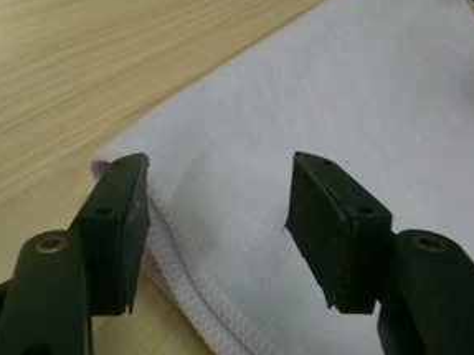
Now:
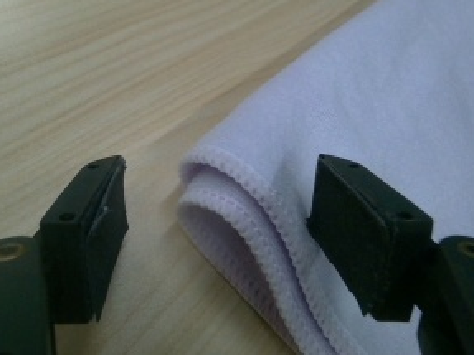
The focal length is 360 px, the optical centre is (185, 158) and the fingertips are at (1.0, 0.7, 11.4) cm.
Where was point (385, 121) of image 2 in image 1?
[284, 125]
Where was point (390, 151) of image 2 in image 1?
[285, 151]
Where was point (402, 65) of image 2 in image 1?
[305, 77]
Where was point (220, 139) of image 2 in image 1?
[120, 140]
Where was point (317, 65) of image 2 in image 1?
[222, 78]
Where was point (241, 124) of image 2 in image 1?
[140, 127]
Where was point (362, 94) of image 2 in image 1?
[263, 103]
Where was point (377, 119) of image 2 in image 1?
[276, 124]
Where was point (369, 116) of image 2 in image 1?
[268, 121]
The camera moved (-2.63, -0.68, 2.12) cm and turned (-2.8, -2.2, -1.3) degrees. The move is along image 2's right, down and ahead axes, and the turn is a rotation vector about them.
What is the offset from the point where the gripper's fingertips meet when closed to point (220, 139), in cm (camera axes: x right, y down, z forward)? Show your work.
Same point in image 1: (120, 140)
Lens distortion: small
Corrected for the turn = (120, 140) rotated by (2.8, 2.2, 1.3) degrees = (135, 121)
Shift in x = 135 - 220 = -85 px
Pixels from centre = 135 - 185 = -50 px
Depth = (focal length · move right - pixels from centre · move ahead) / shift = (360 · (-2.63) - (-50) · 2.12) / (-85) = (-946.8 - (-106)) / (-85) = -840.8 / (-85) = 9.9 cm
Right of the camera = (x - centre x) · depth / focal length = (220 - 185) · 9.9 / 360 = 1.0 cm
Down from the camera = (y - centre y) · depth / focal length = (139 - 158) · 9.9 / 360 = -0.5 cm
From the fingertips = (right, down, depth) - fingertips = (1.0, -0.5, 9.9) - (1.0, 0.7, 11.4) = (0.0, -1.2, -1.5) cm
Is that point where the fingertips would close? maybe
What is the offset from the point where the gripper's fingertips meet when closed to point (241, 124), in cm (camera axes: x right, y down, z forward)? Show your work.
Same point in image 1: (140, 127)
Lens distortion: small
Corrected for the turn = (140, 127) rotated by (2.8, 2.2, 1.3) degrees = (155, 108)
Shift in x = 155 - 241 = -86 px
Pixels from centre = 155 - 185 = -30 px
Depth = (focal length · move right - pixels from centre · move ahead) / shift = (360 · (-2.63) - (-30) · 2.12) / (-86) = (-946.8 - (-63.6)) / (-86) = -883.2 / (-86) = 10.3 cm
Right of the camera = (x - centre x) · depth / focal length = (241 - 185) · 10.3 / 360 = 1.6 cm
Down from the camera = (y - centre y) · depth / focal length = (124 - 158) · 10.3 / 360 = -1.0 cm
From the fingertips = (right, down, depth) - fingertips = (1.6, -1.0, 10.3) - (1.0, 0.7, 11.4) = (0.6, -1.7, -1.1) cm
Is that point where the fingertips would close? no
